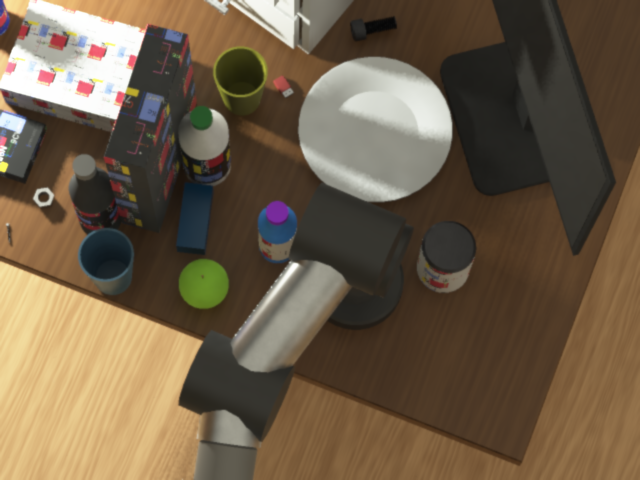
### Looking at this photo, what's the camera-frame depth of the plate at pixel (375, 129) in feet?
9.0

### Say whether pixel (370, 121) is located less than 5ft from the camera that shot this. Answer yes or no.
no

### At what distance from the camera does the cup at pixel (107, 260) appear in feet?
8.8

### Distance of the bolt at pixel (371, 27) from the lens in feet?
9.1

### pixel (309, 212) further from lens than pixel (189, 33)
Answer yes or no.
no

